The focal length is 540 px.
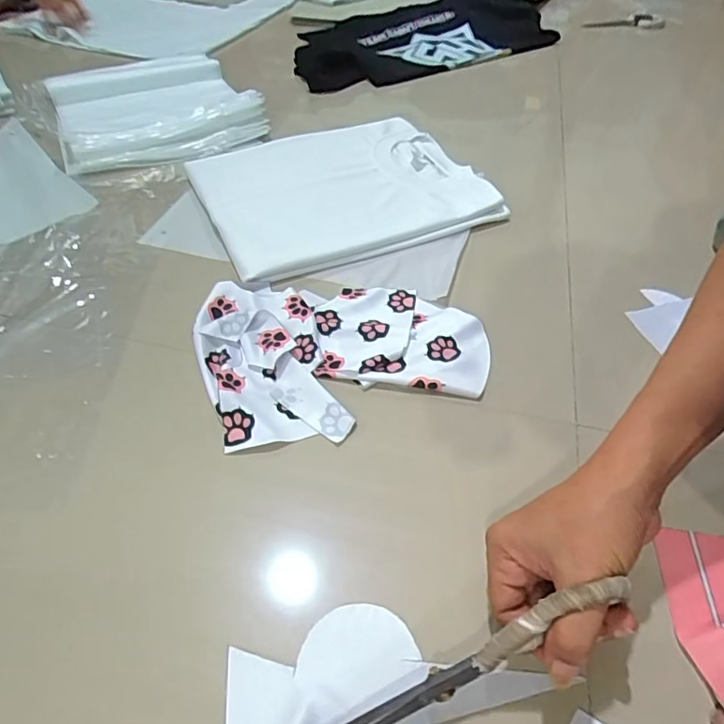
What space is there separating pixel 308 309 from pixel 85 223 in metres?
0.34

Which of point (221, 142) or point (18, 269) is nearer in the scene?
point (18, 269)

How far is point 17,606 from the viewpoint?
0.42 metres

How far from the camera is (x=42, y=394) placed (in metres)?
0.50

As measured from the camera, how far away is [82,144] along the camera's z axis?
0.76 metres

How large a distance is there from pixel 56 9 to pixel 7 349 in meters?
0.89

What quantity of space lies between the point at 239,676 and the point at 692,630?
0.32 m

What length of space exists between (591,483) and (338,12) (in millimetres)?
1297

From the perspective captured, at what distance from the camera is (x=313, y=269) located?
0.64 meters

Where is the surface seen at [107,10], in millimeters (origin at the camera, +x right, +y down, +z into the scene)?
(-535, -737, 1120)

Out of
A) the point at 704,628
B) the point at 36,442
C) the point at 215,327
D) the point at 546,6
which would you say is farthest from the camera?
the point at 546,6

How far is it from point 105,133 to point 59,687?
0.71 meters

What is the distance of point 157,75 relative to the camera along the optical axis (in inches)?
36.27

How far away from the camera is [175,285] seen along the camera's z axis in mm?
617

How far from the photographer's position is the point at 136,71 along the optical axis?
91.2cm

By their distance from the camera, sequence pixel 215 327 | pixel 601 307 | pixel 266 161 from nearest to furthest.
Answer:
pixel 215 327 < pixel 601 307 < pixel 266 161

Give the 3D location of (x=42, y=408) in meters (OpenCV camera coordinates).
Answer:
(-0.297, 0.044, 0.491)

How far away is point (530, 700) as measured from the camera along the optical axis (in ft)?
1.15

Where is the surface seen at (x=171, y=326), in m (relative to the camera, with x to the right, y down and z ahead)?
(-0.206, -0.038, 0.573)

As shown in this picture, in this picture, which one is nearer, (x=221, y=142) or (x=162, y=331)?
(x=162, y=331)

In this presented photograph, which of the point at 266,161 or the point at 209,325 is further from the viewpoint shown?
the point at 266,161

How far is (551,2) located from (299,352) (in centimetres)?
144.8

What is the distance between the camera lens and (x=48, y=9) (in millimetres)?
1056
